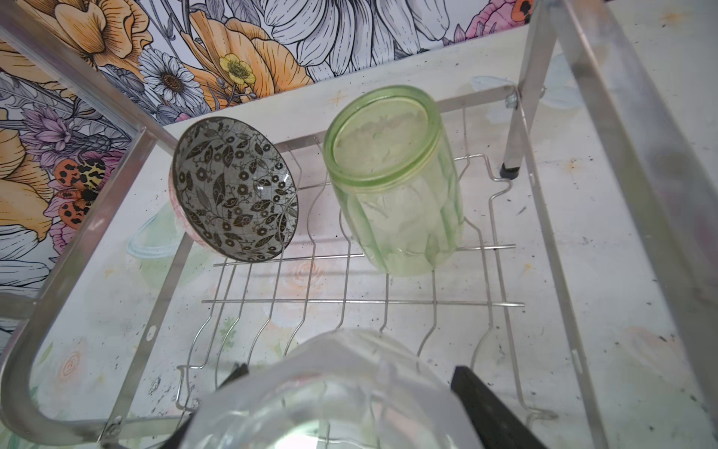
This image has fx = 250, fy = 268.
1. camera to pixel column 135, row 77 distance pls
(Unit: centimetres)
54 cm
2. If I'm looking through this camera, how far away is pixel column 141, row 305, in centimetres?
36 cm
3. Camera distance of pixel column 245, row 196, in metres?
0.26 m
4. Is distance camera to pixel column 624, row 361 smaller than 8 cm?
No
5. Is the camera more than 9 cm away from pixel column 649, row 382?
Yes
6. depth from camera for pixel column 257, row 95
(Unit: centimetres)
52 cm
